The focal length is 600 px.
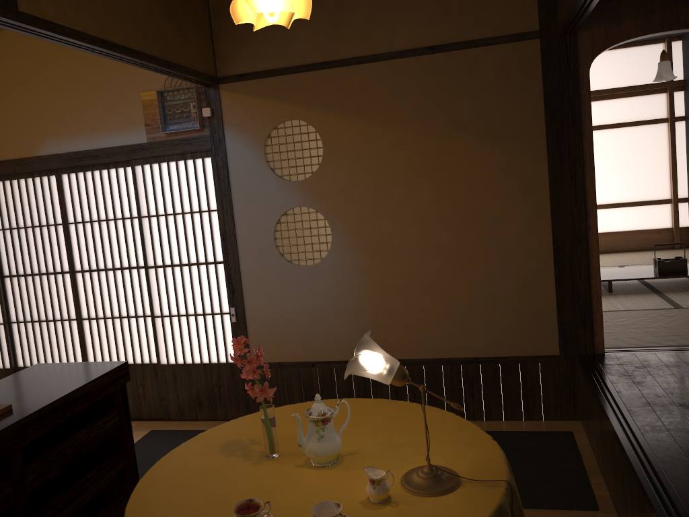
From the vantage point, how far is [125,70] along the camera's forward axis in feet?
14.1

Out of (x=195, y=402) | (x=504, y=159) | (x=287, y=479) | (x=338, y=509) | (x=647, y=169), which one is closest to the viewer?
(x=338, y=509)

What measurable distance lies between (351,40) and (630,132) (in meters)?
9.22

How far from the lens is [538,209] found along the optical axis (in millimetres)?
3786

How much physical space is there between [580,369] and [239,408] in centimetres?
241

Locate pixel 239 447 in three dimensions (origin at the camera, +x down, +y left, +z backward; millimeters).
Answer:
(811, 415, -2349)

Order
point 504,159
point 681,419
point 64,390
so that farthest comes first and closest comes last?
1. point 504,159
2. point 681,419
3. point 64,390

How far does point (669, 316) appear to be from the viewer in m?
4.50

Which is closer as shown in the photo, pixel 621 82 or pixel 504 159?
pixel 504 159

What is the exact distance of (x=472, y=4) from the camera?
373 cm

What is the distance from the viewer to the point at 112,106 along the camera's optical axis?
14.3 feet

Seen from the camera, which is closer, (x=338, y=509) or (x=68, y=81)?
(x=338, y=509)

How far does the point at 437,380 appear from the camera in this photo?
13.3 ft

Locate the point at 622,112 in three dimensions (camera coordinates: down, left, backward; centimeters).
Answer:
(-246, -529, -1137)

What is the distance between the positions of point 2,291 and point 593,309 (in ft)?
14.6

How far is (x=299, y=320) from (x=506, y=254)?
4.92 ft

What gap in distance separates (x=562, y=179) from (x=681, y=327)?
1.50m

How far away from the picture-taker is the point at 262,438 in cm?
241

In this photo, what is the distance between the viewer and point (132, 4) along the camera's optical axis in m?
3.19

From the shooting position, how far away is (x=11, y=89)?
4.54 meters

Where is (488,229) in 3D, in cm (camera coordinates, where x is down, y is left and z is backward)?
(-7, -93, -387)

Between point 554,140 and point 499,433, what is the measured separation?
6.17 feet

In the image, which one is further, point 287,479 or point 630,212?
point 630,212
